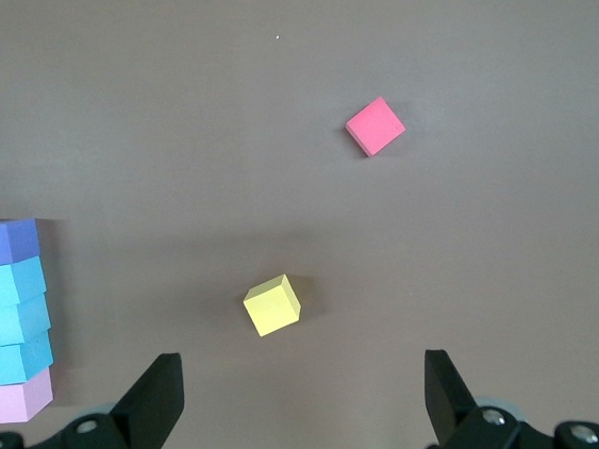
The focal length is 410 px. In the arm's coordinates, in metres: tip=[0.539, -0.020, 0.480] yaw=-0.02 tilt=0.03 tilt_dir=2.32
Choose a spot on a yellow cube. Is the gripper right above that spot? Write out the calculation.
Yellow cube: pixel (272, 305)
Where the gripper would land: (328, 218)
Offset right in the image ≈ -0.081 m
Offset up in the image ≈ -0.120 m
Image right, in the arm's axes = (cos(yaw), sin(yaw)) = (cos(-0.02), sin(-0.02)) = (1.000, -0.020)
Image up, in the arm's axes = (-sin(yaw), cos(yaw)) = (0.020, 1.000)
Move = offset right × image right + offset up × image up = -0.081 × (1.000, -0.020) + (-0.120) × (0.020, 1.000) = (-0.083, -0.118) m
Target = tip + move = (0.539, -0.020) + (-0.083, -0.118) = (0.456, -0.138) m
Length of the move = √((-0.083)² + (-0.118)²) = 0.144 m
Lined up (within 0.02 m)? 0.144 ≥ 0.02, so no
